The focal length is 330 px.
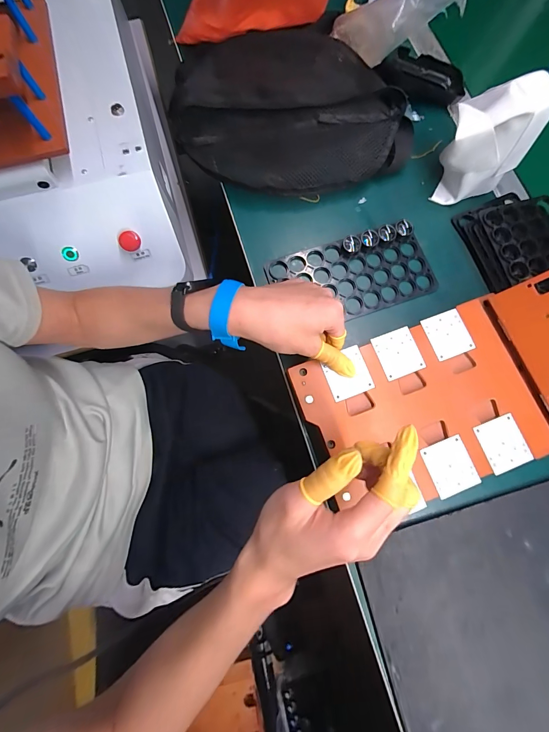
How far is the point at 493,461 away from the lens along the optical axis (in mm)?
333

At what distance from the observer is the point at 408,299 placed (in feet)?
1.268

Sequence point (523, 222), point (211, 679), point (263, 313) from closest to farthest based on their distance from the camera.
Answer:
point (263, 313) < point (211, 679) < point (523, 222)

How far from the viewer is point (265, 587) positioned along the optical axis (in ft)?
0.907

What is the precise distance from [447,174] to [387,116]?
0.354 feet

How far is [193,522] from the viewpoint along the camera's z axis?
465mm

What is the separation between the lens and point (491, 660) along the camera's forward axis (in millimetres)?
339

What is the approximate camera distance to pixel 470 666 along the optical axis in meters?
0.340

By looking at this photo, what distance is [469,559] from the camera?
1.151ft

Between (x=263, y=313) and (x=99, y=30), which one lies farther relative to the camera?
(x=99, y=30)

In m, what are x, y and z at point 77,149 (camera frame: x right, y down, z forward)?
(-0.276, -0.311, 0.430)

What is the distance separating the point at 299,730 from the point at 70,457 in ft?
2.564

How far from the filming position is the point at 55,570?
434mm

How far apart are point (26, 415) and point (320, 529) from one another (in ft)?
1.011

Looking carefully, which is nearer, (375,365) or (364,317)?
(375,365)

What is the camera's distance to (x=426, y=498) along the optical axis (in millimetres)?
331

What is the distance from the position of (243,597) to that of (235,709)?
0.711 meters

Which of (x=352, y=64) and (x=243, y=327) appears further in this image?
(x=352, y=64)

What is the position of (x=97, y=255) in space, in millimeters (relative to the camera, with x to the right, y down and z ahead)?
(-263, -173, 479)

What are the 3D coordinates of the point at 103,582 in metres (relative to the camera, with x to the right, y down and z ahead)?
(-0.221, 0.272, 0.481)

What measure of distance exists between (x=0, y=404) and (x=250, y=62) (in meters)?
0.481

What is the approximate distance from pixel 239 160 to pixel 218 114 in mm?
68

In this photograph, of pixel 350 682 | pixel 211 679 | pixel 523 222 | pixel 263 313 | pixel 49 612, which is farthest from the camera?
pixel 350 682
